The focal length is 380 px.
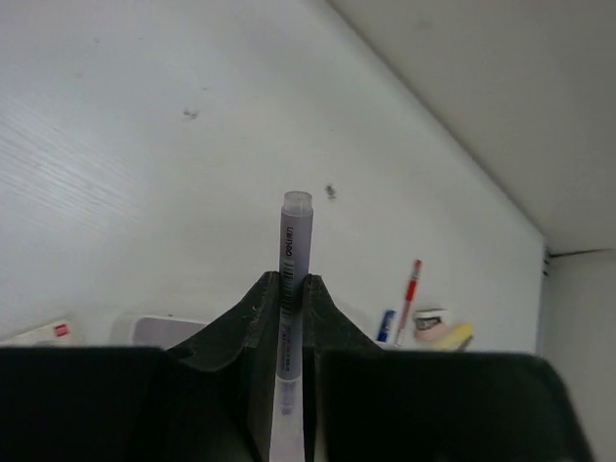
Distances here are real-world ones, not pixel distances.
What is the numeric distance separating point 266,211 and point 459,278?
0.39m

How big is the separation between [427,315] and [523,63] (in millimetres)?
384

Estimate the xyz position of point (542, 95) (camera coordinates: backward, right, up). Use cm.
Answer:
(-57.6, 35.4, 20.5)

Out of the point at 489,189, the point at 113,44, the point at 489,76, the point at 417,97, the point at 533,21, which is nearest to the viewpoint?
the point at 113,44

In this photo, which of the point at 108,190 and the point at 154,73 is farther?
the point at 154,73

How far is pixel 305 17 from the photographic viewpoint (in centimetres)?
52.1

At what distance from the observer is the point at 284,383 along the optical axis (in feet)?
0.52

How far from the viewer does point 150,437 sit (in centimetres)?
3.5

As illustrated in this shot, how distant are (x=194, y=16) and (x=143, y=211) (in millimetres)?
229

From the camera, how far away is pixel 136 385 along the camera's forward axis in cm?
3.2

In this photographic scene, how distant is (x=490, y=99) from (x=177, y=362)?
0.69 metres

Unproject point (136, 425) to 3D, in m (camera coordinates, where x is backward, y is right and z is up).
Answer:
(-0.032, -0.015, -0.017)

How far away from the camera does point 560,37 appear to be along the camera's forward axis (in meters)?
0.49

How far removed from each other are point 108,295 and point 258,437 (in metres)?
0.29

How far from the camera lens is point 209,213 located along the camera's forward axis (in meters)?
0.39

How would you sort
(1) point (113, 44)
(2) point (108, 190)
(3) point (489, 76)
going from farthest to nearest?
(3) point (489, 76) → (1) point (113, 44) → (2) point (108, 190)

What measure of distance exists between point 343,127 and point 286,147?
4.28 inches

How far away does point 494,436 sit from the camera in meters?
0.03

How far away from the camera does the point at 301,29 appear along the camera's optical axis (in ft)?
1.68

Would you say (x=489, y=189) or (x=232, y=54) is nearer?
(x=232, y=54)

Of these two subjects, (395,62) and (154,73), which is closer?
(154,73)

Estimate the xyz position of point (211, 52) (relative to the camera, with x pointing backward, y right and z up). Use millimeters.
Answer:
(-424, -108, 199)

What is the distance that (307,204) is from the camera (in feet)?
0.42
